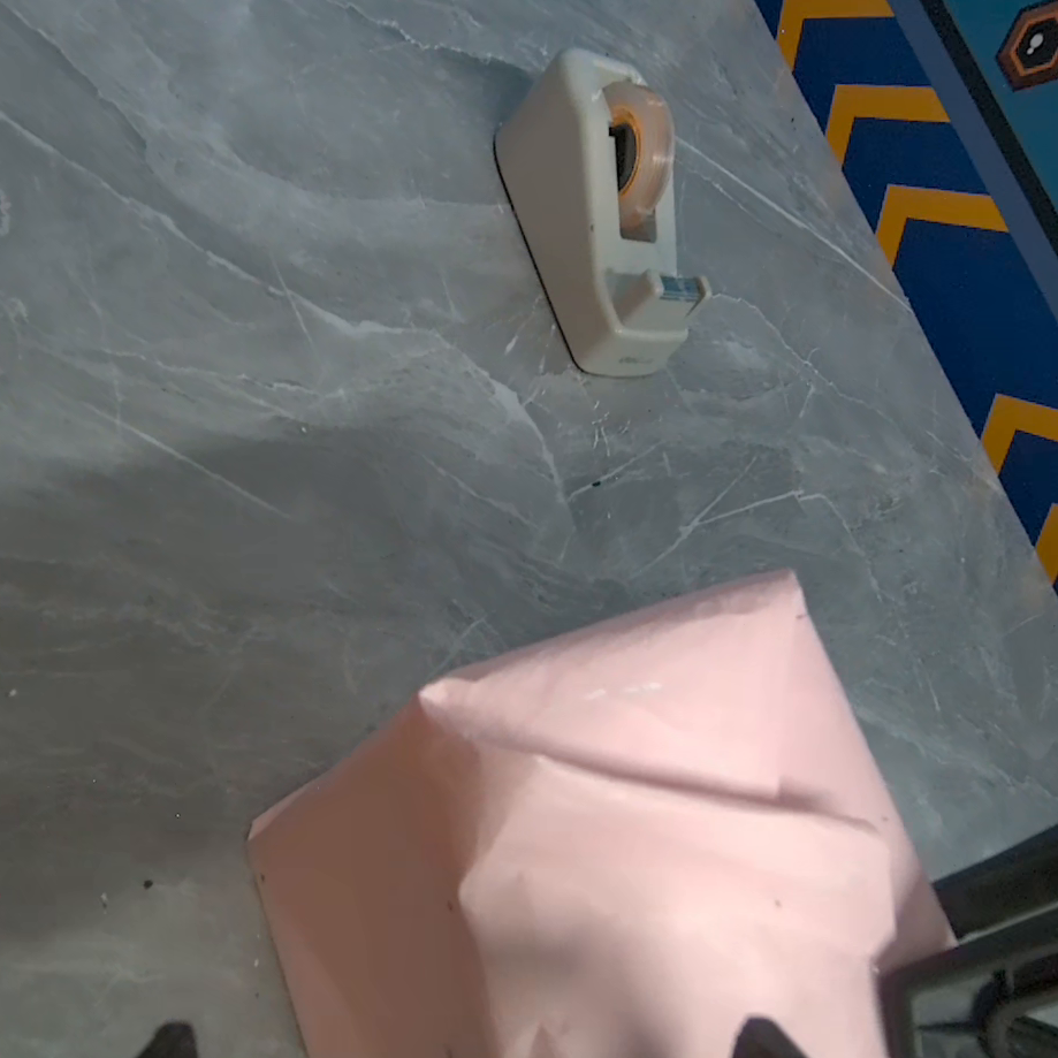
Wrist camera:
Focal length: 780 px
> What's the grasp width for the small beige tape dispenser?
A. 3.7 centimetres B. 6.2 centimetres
B.
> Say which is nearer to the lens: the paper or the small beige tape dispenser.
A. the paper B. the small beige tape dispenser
A.
